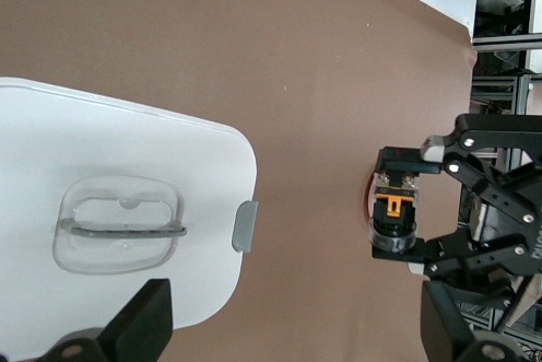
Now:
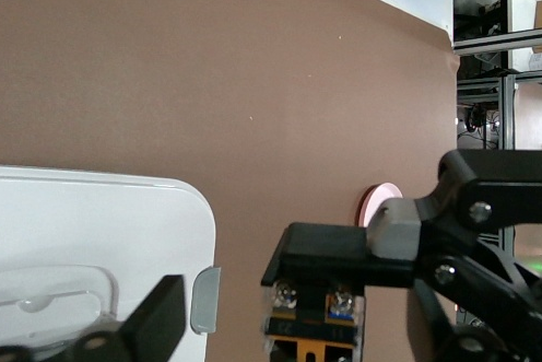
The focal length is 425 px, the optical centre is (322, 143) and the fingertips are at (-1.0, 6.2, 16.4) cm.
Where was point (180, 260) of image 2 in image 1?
[229, 190]
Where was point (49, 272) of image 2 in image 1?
[139, 182]
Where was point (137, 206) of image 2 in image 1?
[201, 142]
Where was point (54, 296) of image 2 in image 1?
[141, 201]
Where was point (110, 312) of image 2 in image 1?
[176, 220]
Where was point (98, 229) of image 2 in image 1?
[173, 155]
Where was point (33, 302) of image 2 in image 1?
[127, 202]
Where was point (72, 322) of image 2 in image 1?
[152, 221]
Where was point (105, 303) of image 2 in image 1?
[173, 213]
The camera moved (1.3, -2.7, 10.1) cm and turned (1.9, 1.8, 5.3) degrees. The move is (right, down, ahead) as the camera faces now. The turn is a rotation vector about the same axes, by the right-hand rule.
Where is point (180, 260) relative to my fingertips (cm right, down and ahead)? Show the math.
In image 1: (229, 190)
Lens distortion: small
With the camera's turn undone = (229, 190) rotated by (-1.9, -1.8, -5.3) degrees = (220, 214)
Disparity in y = 214 − 260 = -46 px
Pixels from centre = 214 − 143 = 71 px
Depth = (focal length × move down − pixels from centre × move ahead) ÷ disparity = (425 × (-2.7) − 71 × 10.1) ÷ (-46) = (-1147.5 − 717.1) ÷ (-46) = -1864.6 ÷ (-46) = 40.5 cm
Right of the camera = (x − centre x) × depth ÷ focal length = (180 − 322) × 40.5 ÷ 425 = -13.5 cm
Down from the camera = (y − centre y) × depth ÷ focal length = (260 − 143) × 40.5 ÷ 425 = 11.1 cm
From the fingertips = (right, down, depth) − fingertips = (-13.5, 11.1, 40.5) − (-1.0, 6.2, 16.4) = (-12.5, 4.9, 24.1) cm
Between the fingers? no
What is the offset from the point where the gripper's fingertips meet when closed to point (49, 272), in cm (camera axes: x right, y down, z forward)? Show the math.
In image 1: (139, 182)
Lens distortion: small
With the camera's turn undone = (139, 182) rotated by (-1.9, -1.8, -5.3) degrees = (127, 215)
Disparity in x = 127 − 49 = 78 px
Pixels from centre = 127 − 322 = -195 px
Depth = (focal length × move right − pixels from centre × move ahead) ÷ disparity = (425 × 1.3 − (-195) × 10.1) ÷ 78 = (552.5 − (-1969.5)) ÷ 78 = 2522 ÷ 78 = 32.3 cm
Right of the camera ≈ -21.0 cm
Down from the camera ≈ 9.9 cm
From the fingertips = (right, down, depth) − fingertips = (-21.0, 9.9, 32.3) − (-1.0, 6.2, 16.4) = (-20.0, 3.7, 15.9) cm
Between the fingers? no
